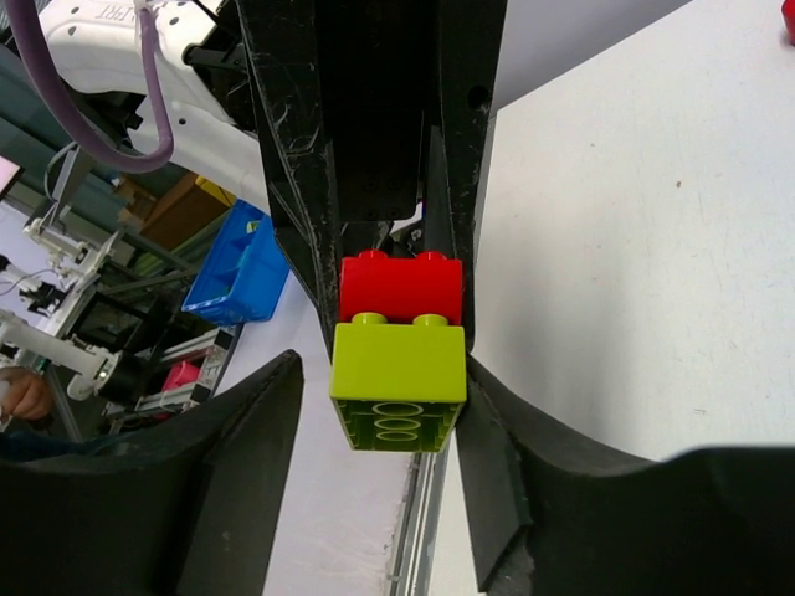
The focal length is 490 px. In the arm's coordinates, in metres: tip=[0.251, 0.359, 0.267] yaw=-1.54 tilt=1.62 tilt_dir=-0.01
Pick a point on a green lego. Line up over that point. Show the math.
Green lego: pixel (398, 374)
Spot straight below the gripper: (654, 549)
Offset right in the image ~ 0.021 m, after correcting for the viewing angle (in raw pixels, the point is left of the landing spot)
Offset up in the image ~ -0.024 m, after correcting for the viewing angle (in raw pixels, the point is above the landing spot)
Image right, in the arm's axes = (cos(yaw), sin(yaw)) = (cos(-1.54), sin(-1.54)) = (0.031, -1.000)
Image up, in the arm's axes = (-sin(yaw), cos(yaw)) = (1.000, 0.031)
Move = offset right * image right + offset up * image up = 0.021 * (0.031, -1.000) + (-0.024) * (1.000, 0.031) = (-0.023, -0.022) m
New position = tip + move = (0.251, 0.359) + (-0.023, -0.022) = (0.228, 0.337) m
Length of the move = sqrt((-0.023)**2 + (-0.022)**2) = 0.032 m
Lined up already (within 0.02 m)? 0.032 >= 0.02, so no
